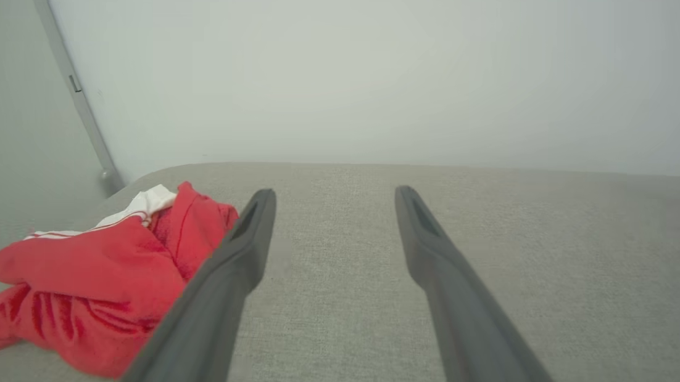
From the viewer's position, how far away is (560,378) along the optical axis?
0.617ft

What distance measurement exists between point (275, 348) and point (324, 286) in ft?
0.198

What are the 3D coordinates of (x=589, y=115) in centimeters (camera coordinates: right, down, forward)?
(49.6, -15.0, 56.0)

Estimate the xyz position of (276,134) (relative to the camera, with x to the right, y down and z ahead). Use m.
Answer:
(-0.140, -0.126, 0.659)

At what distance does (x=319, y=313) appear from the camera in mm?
237

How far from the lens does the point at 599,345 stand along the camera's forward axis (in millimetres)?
203

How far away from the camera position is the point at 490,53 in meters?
0.528

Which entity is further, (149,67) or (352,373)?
(149,67)

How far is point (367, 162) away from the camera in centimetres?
66.4

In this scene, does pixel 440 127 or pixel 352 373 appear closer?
pixel 352 373

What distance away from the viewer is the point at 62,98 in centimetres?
61.8

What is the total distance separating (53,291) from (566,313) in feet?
1.232

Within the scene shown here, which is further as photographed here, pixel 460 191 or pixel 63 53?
pixel 63 53

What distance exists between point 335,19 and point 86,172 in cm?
65.7

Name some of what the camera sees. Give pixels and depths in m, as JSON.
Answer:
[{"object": "garment", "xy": [88, 286], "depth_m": 0.207}]

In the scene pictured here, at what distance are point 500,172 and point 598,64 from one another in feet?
1.080

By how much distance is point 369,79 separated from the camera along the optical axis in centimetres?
57.7

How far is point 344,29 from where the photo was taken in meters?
0.538
